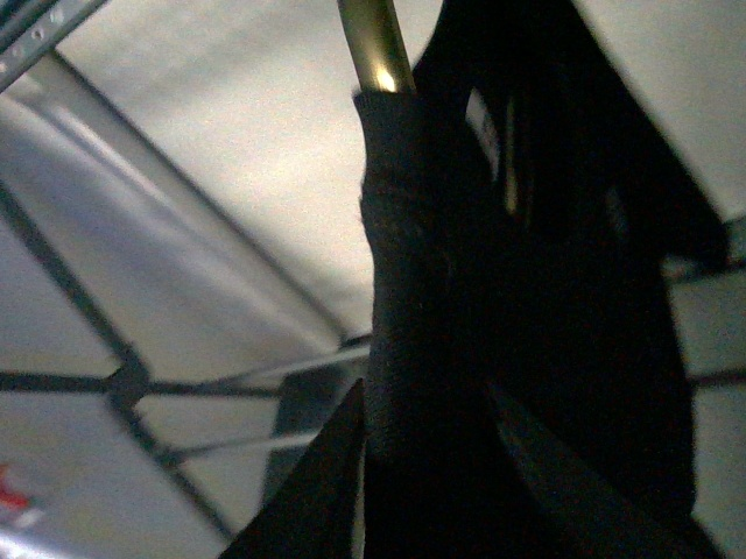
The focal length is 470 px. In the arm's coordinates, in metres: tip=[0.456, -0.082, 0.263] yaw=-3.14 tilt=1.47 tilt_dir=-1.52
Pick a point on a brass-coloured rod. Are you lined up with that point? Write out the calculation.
Brass-coloured rod: pixel (373, 35)
Going straight down, the gripper lands at: (409, 389)
Error right in the picture: about 0.019 m (measured in the arm's xy plane; from this camera angle, the point appears left of the landing spot)
Error up in the picture: about 0.043 m
Picture right, in the arm's axes = (cos(yaw), sin(yaw)) = (cos(-3.14), sin(-3.14)) = (-1.000, -0.002)
Picture up, in the arm's axes = (-sin(yaw), cos(yaw)) = (0.002, -1.000)
Move = error right * picture right + error up * picture up = 0.019 * (-1.000, -0.002) + 0.043 * (0.002, -1.000) = (-0.019, -0.043) m
Target = tip + move = (0.456, -0.082) + (-0.019, -0.043) = (0.437, -0.125) m
Distance to move = sqrt((-0.019)^2 + (-0.043)^2) = 0.047 m
Lined up (within 0.02 m)? 0.047 >= 0.02, so no
